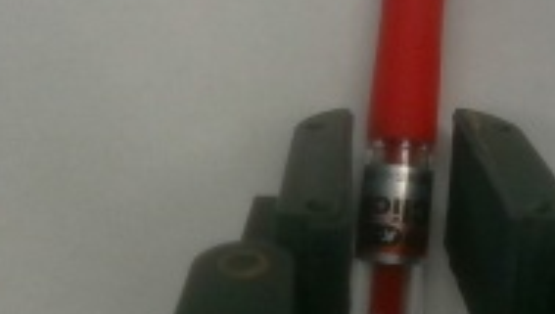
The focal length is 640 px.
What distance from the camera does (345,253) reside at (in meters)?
0.070

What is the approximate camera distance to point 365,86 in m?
0.117

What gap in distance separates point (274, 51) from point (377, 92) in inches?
1.12

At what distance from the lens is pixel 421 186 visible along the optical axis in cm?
8.9

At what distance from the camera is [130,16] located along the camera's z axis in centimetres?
12.5

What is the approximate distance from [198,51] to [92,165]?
0.029 metres

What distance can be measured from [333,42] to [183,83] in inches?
1.15

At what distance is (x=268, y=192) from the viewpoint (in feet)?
0.385

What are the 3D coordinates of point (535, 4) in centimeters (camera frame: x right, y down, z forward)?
(4.9, -2.9, 11.4)

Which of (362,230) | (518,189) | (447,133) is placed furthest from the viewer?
(447,133)

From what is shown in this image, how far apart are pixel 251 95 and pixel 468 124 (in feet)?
0.143

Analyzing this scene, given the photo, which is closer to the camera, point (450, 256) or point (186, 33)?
point (450, 256)

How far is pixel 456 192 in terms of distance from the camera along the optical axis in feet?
0.284

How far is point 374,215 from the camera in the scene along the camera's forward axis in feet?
0.294

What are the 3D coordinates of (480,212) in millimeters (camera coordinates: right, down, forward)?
(25, 7, 77)

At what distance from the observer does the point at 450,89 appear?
0.376ft

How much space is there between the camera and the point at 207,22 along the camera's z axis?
12.3 centimetres

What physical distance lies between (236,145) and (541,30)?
0.061 metres

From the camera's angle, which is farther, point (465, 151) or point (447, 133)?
point (447, 133)

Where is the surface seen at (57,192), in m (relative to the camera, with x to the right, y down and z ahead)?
(-0.040, 0.006, 0.123)

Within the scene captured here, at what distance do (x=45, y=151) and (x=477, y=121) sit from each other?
8.0cm

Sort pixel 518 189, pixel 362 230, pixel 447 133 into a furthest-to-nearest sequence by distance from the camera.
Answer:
pixel 447 133 → pixel 362 230 → pixel 518 189

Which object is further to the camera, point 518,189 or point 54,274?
point 54,274
